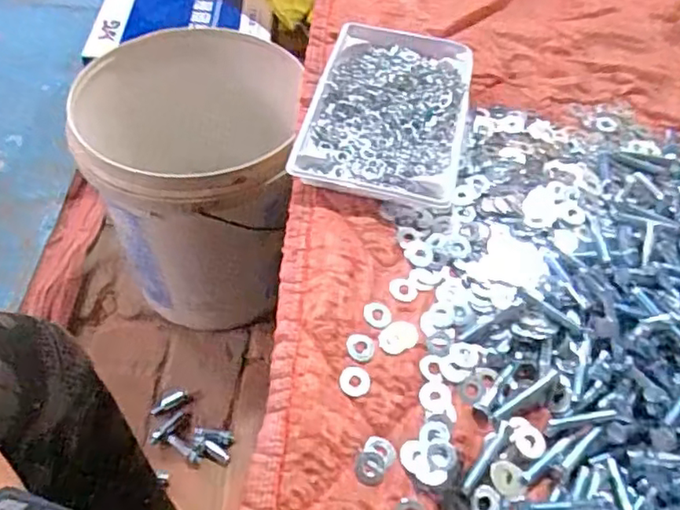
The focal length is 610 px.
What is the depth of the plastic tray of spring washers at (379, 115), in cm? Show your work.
Endpoints: (401, 30), (366, 197)
Actual size ~ 17.4 cm
Apparent size = sqrt((401 - 366)**2 + (197 - 30)**2) = 171 px
Depth = focal length * actual size / apparent size = 610 * 17.4 / 171 = 62.1 cm
